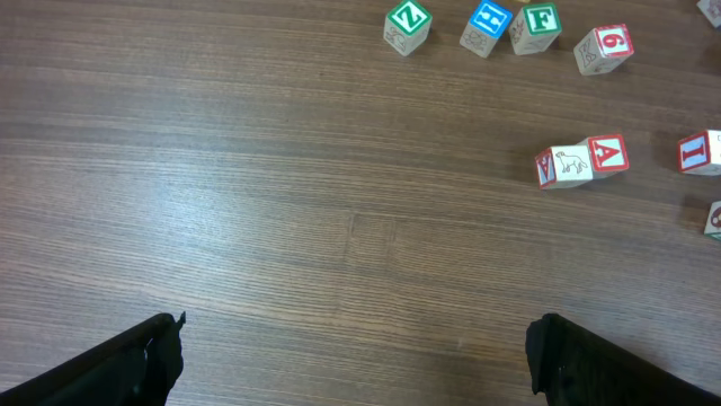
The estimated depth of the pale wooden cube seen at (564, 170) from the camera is 28.9 centimetres.
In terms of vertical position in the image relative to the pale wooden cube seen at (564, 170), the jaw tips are further down.
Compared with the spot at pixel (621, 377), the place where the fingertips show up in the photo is higher.
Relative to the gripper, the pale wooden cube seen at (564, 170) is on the right.
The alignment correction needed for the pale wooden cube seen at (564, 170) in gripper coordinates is 16.1 centimetres to the right and 3.1 centimetres down.
